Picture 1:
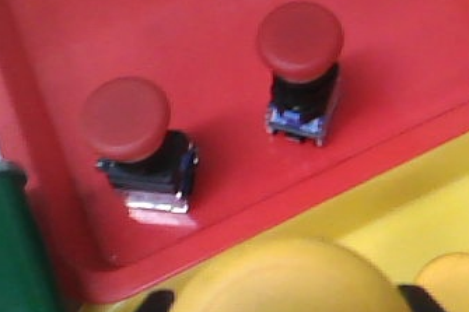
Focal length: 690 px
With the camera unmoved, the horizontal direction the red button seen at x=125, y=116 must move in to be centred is right.
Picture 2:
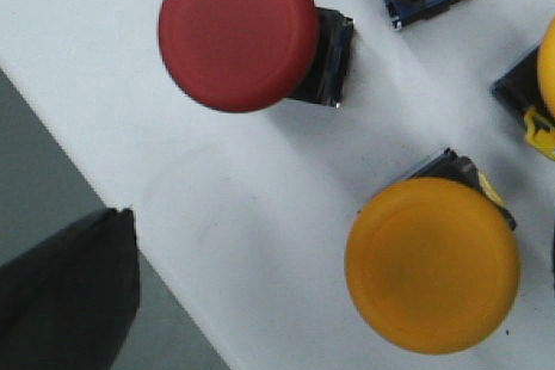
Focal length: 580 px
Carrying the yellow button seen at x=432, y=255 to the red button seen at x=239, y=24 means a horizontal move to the left in the frame.
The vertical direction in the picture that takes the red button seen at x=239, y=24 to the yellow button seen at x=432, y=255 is down.
